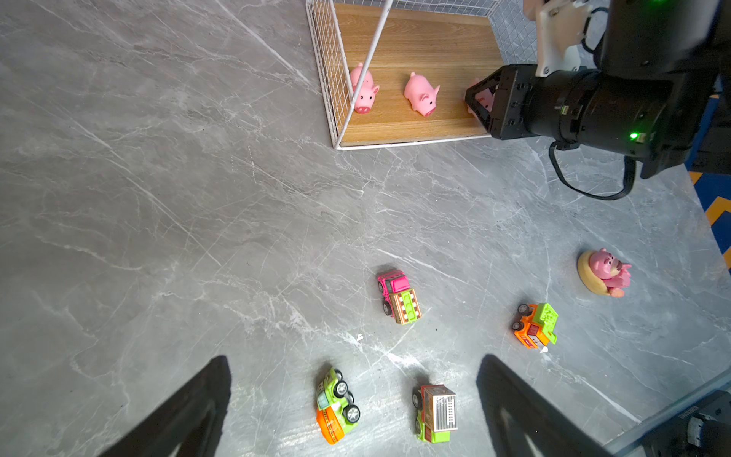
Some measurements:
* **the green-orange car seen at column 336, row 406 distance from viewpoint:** 231mm.
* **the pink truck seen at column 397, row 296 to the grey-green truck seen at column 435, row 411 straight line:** 105mm.
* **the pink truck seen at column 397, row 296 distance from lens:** 259mm.
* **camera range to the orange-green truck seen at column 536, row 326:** 301mm.
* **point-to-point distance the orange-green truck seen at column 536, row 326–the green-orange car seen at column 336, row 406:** 243mm.
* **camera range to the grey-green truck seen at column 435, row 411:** 243mm.
